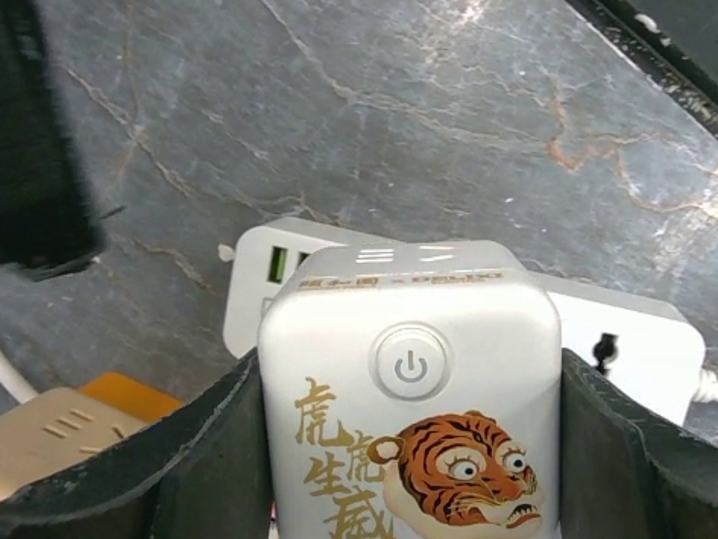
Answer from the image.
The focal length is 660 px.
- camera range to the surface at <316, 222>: 247 mm.
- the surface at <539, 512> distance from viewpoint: 122 mm.
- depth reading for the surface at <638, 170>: 223 mm.
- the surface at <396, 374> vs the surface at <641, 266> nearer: The surface at <396, 374>.
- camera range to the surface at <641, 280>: 229 mm.
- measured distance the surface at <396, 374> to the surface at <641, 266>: 146 mm.
